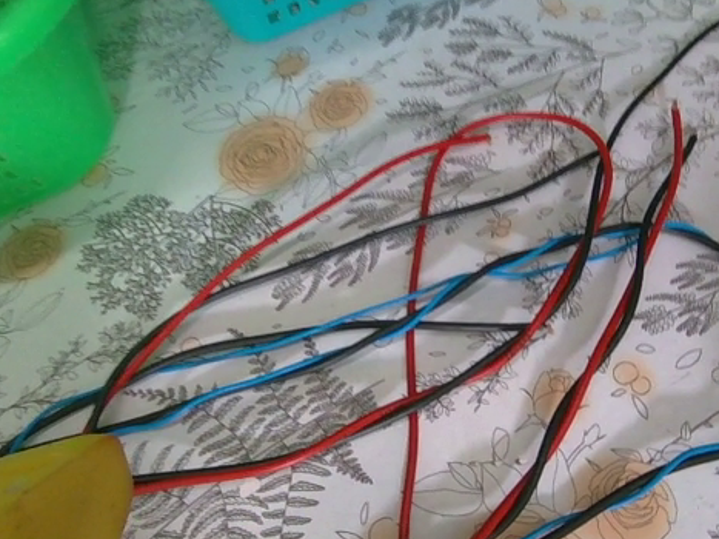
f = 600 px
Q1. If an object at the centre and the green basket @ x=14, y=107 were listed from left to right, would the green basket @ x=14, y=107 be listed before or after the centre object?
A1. before

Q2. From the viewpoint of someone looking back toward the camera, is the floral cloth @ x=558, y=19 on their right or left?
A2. left

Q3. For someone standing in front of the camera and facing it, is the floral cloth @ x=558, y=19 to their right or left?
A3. left

